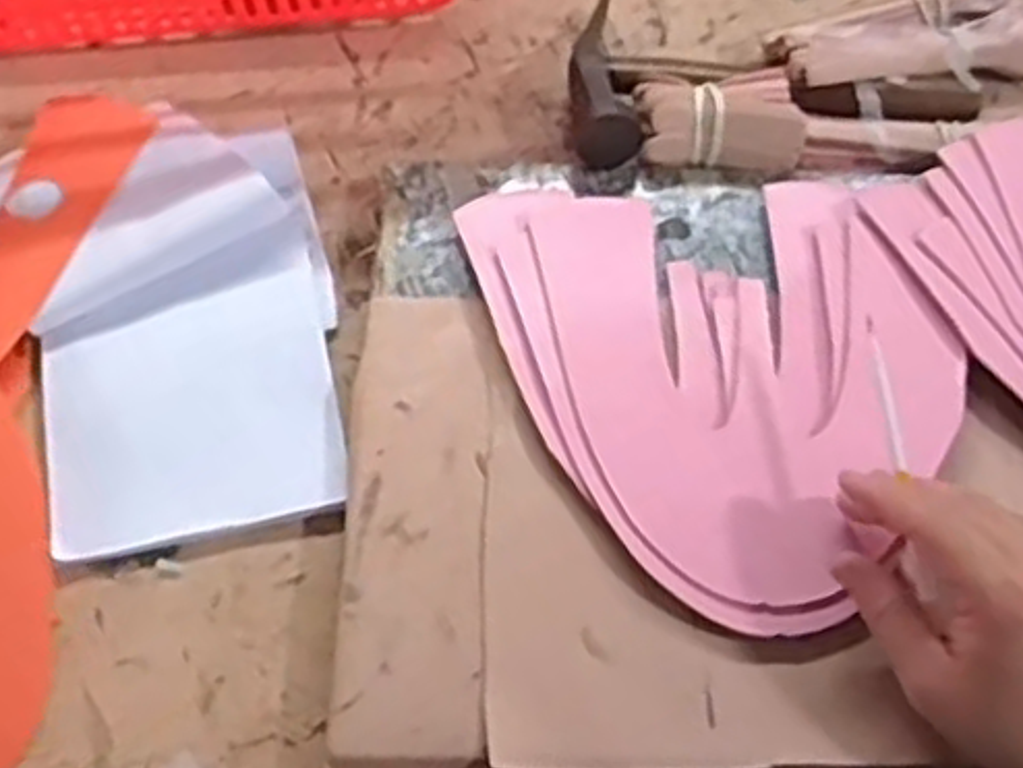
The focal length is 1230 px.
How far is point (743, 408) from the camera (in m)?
0.53
